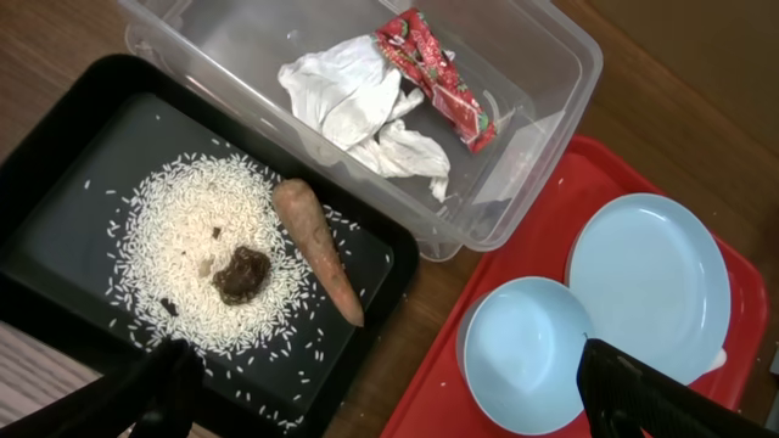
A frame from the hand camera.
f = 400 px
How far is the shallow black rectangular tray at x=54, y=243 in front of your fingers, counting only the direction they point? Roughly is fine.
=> About 17 cm.
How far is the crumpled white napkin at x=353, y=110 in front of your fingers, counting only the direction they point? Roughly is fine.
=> About 26 cm.
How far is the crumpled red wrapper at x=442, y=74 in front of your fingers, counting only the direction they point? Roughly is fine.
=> About 29 cm.
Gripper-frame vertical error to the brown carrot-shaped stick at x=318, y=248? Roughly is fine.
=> Go 8 cm down.
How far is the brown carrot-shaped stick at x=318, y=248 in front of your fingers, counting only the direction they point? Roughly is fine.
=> About 19 cm.
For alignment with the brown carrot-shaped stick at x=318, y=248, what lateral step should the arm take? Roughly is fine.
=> Close to 5 cm to the left.
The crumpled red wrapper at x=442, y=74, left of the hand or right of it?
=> Easy: right.
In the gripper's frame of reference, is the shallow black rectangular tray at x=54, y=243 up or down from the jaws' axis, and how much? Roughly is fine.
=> The gripper should go 7 cm down.
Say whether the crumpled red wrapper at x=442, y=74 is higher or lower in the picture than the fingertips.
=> The crumpled red wrapper at x=442, y=74 is higher in the picture.
